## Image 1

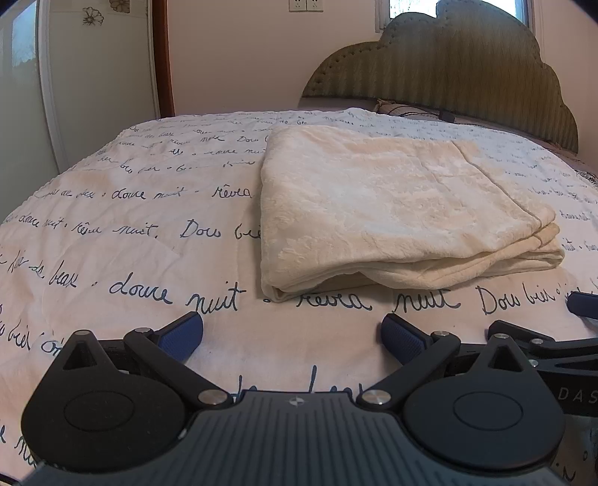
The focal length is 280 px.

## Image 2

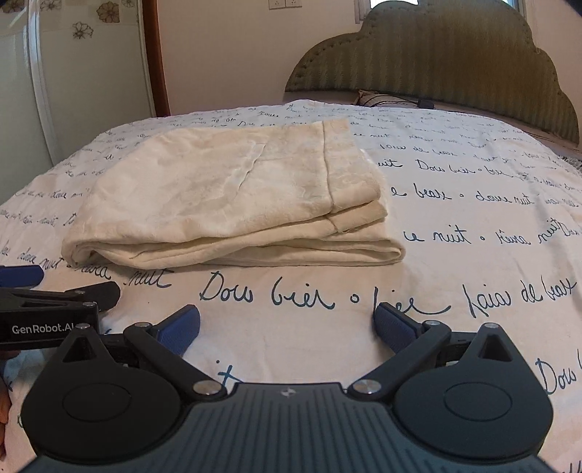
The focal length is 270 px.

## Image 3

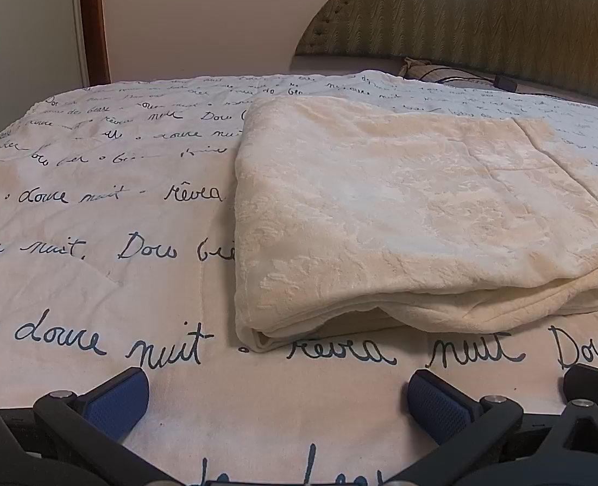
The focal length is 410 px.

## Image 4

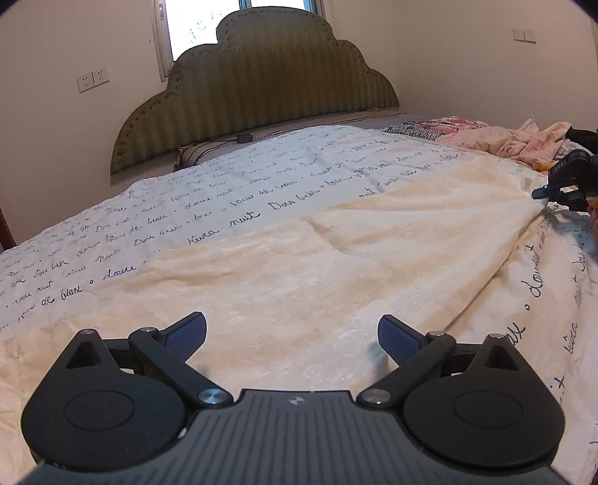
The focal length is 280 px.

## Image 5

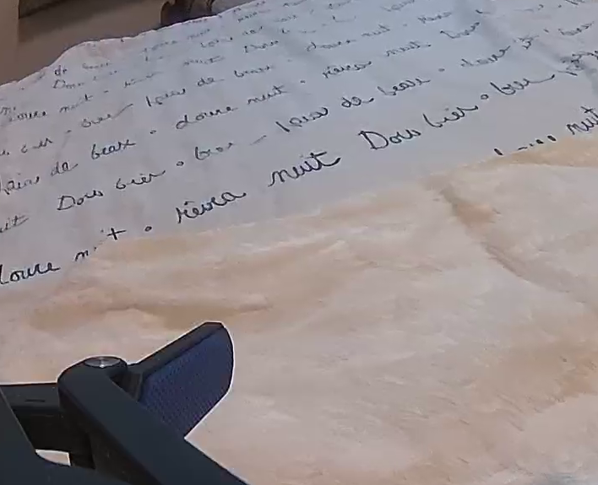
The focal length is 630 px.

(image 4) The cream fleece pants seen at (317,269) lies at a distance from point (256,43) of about 1614 millimetres.
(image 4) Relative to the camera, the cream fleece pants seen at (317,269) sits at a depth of 258 millimetres.
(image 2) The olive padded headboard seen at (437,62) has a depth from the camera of 1043 millimetres.
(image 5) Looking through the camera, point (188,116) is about 487 millimetres away.
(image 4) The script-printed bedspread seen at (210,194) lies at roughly 481 millimetres from the camera.
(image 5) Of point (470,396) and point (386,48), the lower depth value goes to point (470,396).
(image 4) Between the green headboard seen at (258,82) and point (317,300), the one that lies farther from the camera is the green headboard seen at (258,82).
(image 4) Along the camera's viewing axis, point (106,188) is 1199 millimetres out.
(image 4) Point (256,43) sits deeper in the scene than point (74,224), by 781 millimetres.
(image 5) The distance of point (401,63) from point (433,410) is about 339 millimetres.
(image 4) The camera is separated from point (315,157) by 583 millimetres.
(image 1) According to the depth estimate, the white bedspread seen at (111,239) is 204 millimetres from the camera.
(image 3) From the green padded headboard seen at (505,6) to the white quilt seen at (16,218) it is 1650 millimetres.
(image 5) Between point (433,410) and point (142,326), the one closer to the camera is point (433,410).
